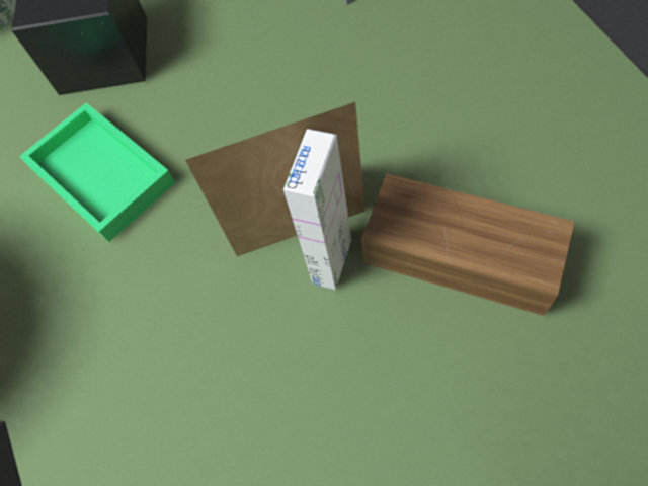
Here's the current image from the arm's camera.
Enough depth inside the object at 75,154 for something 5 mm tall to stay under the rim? yes
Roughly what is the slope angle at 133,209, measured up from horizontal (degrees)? ~89 deg
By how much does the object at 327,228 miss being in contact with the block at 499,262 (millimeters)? ~10 mm
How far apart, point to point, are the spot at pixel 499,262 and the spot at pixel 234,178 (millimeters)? ~122 mm
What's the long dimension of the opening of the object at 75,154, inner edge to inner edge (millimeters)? ~68 mm
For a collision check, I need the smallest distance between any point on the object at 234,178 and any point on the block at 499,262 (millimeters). ~9 mm
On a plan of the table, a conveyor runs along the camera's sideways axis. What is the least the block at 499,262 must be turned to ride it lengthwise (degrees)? ~21 deg
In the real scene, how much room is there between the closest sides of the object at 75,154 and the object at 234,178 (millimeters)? ~34 mm
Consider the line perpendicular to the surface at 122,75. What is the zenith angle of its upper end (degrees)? ~90 deg
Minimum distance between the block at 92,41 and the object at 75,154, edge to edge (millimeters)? ~21 mm
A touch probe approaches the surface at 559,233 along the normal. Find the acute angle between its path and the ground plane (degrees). ~90 deg
